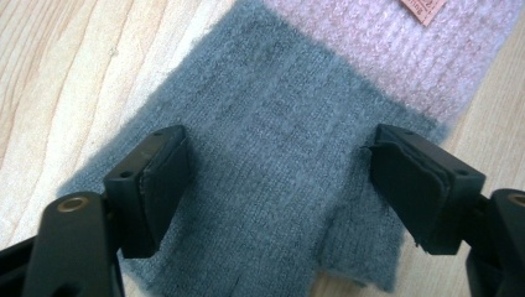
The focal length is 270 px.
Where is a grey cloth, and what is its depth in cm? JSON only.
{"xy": [282, 215], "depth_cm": 9.3}
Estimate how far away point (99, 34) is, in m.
0.12
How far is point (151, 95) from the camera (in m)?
0.12
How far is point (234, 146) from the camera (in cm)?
9.6
